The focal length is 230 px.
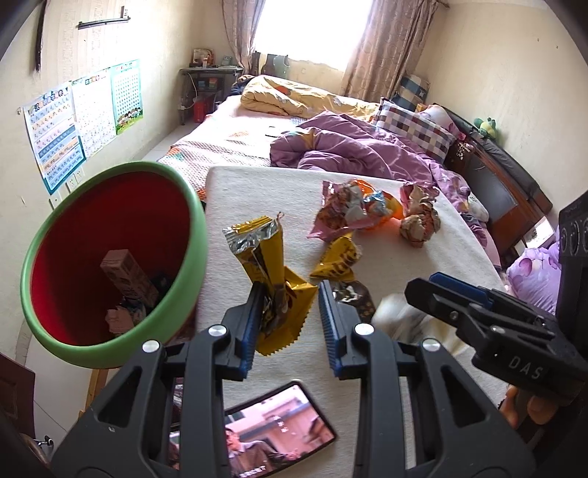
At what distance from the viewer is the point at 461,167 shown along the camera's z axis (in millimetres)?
1387

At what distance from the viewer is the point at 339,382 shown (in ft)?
0.568

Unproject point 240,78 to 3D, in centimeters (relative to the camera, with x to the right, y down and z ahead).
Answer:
(-57.3, -164.7, 199.8)

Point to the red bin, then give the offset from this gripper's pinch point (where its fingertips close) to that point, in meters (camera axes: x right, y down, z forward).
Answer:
(110, 257), offset (-0.282, 0.007, 0.134)

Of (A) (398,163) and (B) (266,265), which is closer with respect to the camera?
(B) (266,265)

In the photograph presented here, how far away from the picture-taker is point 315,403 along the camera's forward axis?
5.86 inches

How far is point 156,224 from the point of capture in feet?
0.910

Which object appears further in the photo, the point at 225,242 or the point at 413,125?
the point at 413,125

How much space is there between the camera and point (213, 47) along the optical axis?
6.511ft

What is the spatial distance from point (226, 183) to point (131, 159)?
6.183 feet

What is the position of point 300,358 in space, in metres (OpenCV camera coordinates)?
(0.007, 0.118, 0.186)

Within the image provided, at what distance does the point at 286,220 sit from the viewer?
308 mm

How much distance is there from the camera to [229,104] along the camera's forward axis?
1602mm

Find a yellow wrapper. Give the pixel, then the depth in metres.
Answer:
(270, 279), 0.103 metres

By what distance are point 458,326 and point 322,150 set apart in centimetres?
95.3

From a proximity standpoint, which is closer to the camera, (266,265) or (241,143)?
(266,265)

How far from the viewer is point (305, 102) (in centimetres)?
161.0

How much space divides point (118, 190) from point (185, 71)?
8.617 ft

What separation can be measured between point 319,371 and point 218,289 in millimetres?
129
